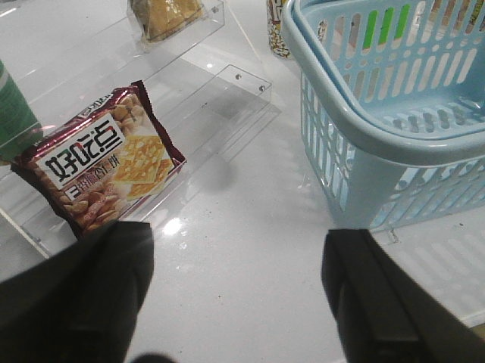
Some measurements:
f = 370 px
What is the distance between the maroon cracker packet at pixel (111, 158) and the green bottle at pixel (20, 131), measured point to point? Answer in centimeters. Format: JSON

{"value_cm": 8.2}

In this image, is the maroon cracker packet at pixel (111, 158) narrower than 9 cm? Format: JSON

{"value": false}

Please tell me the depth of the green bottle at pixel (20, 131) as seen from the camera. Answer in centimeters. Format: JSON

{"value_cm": 34.3}

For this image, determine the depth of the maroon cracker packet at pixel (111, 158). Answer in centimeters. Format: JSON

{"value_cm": 37.4}

